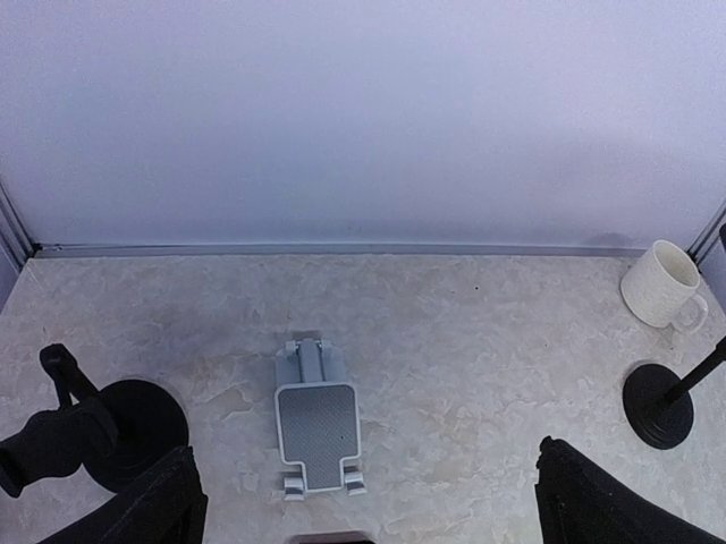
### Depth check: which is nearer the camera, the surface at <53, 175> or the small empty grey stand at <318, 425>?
It's the small empty grey stand at <318, 425>.

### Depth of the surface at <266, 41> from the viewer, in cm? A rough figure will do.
That's 32 centimetres.

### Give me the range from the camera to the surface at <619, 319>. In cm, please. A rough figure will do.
Roughly 47 centimetres from the viewpoint.

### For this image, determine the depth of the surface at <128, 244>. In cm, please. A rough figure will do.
49 centimetres.

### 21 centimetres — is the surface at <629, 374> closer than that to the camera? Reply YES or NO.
NO

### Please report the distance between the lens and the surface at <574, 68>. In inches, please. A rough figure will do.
It's about 14 inches away.

